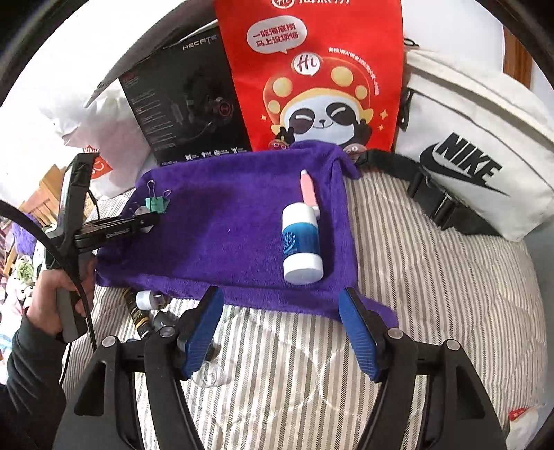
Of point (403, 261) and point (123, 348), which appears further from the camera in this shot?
point (403, 261)

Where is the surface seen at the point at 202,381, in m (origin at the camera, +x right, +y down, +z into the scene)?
(-0.075, 0.139, 0.157)

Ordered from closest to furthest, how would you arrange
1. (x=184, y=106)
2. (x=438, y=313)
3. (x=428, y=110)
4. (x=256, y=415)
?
(x=256, y=415) → (x=438, y=313) → (x=428, y=110) → (x=184, y=106)

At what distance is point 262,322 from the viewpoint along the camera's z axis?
18.8 cm

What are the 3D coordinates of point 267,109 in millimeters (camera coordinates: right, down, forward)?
(-20, -176, 261)

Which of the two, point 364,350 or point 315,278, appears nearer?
point 364,350

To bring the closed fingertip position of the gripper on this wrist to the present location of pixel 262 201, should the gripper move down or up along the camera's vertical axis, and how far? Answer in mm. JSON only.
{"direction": "up", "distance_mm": 80}

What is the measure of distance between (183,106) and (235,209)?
20.1cm

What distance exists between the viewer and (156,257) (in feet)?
0.82

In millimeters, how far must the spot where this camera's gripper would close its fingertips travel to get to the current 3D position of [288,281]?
60

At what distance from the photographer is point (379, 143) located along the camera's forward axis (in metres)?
0.28

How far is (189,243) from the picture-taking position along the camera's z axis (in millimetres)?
254

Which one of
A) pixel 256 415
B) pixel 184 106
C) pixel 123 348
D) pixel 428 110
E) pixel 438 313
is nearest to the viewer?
pixel 123 348

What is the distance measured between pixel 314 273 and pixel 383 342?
111 mm

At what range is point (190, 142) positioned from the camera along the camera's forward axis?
0.33 m

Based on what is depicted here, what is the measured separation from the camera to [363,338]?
0.08 m

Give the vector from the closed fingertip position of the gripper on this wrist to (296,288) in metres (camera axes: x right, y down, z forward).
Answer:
(0.014, 0.014, 0.068)

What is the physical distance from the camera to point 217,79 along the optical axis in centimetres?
23.8

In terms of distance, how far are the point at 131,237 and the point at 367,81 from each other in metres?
0.40

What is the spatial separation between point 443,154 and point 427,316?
0.676 ft

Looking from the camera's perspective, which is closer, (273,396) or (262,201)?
(273,396)

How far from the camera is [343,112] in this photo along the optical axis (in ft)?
0.81

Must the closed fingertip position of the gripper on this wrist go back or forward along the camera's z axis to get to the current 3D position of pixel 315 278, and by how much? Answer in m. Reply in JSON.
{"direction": "forward", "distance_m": 0.054}

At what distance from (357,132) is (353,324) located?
271 millimetres

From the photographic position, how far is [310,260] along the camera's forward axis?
0.581ft

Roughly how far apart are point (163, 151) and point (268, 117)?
22.7cm

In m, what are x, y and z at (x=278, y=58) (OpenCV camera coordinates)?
(-0.003, -0.222, 0.200)
